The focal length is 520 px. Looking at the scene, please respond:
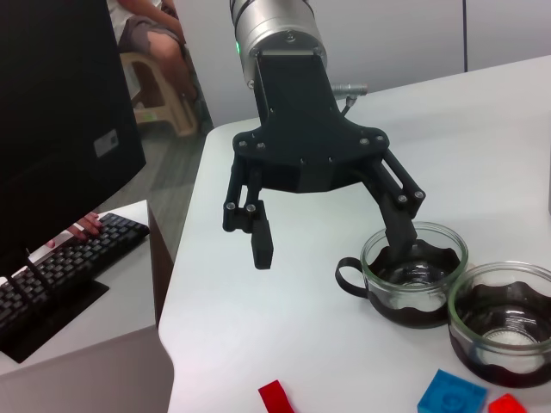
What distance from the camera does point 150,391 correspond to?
803mm

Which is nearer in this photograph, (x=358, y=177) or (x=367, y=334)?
(x=358, y=177)

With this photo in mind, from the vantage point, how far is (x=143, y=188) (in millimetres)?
2314

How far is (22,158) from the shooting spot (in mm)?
729

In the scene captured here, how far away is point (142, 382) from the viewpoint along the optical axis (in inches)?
31.13

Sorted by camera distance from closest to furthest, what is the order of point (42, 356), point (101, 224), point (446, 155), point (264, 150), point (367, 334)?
point (264, 150) → point (367, 334) → point (446, 155) → point (42, 356) → point (101, 224)

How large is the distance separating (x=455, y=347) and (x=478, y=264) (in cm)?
9.0

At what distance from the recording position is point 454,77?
0.705 meters

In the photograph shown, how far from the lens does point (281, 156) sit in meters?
0.306

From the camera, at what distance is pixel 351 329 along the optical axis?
395 mm

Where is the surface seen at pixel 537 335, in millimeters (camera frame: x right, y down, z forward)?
(171, 84, 350)

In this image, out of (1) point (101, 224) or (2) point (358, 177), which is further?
(1) point (101, 224)

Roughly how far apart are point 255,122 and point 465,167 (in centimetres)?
31.6

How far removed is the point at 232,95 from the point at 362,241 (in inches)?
16.28

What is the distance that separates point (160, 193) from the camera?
7.382 feet

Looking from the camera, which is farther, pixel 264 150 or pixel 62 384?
pixel 62 384

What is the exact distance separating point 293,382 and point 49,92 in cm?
56.8

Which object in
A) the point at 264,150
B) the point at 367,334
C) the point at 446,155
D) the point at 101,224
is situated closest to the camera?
the point at 264,150

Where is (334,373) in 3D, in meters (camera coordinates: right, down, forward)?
(0.038, 0.115, 0.367)

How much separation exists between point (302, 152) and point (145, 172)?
2237 millimetres

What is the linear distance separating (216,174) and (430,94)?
0.296 metres

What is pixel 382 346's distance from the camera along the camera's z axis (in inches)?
14.80

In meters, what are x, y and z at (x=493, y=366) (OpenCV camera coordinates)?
(0.129, 0.095, 0.319)
